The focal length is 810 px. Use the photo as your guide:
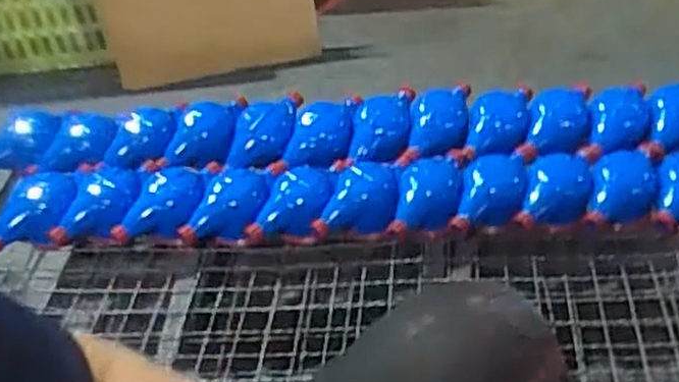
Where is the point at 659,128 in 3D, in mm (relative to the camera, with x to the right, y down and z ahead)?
(424, -82, 1031)

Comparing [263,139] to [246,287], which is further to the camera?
[263,139]

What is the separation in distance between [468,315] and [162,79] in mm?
1376

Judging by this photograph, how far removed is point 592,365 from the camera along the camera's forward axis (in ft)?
2.922

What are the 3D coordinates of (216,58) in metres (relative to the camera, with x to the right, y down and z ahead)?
(-0.248, -0.273, 1.671)

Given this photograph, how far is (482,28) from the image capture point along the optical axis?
1564 millimetres

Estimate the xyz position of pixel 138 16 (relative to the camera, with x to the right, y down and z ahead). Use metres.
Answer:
(-0.407, -0.358, 1.680)

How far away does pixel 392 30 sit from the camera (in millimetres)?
1624

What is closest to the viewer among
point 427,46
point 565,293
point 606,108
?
point 565,293

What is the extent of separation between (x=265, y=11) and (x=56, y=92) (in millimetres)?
456

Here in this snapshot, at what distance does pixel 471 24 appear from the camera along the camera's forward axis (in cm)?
158.4

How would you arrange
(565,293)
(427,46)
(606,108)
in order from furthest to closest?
(427,46) → (606,108) → (565,293)

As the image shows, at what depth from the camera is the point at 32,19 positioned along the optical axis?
1667 mm

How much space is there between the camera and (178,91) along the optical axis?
65.06 inches

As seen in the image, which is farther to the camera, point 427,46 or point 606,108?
point 427,46

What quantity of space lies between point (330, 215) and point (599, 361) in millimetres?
376

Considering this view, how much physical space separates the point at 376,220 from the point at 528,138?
0.768ft

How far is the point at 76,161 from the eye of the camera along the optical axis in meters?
1.151

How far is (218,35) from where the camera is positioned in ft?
5.426

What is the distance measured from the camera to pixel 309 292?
40.33 inches

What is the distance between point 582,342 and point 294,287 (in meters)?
0.356

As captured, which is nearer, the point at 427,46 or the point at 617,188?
the point at 617,188

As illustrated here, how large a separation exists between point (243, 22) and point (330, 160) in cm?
58.9
